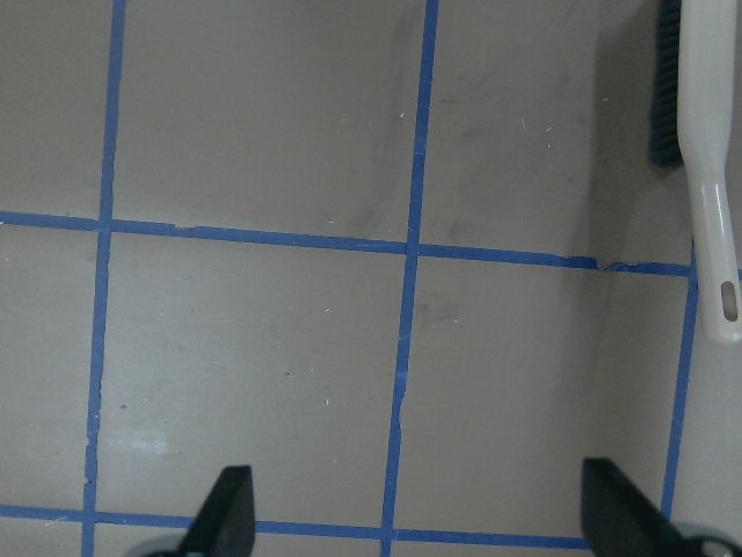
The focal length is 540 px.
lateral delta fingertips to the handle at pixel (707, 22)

Something like 8.8 in to the right.

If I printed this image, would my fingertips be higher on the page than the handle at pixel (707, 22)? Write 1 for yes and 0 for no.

0.

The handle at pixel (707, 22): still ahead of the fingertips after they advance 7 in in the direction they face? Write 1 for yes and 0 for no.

1

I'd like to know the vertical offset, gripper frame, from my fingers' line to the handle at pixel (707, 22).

Shift 8.5 in up to line up.

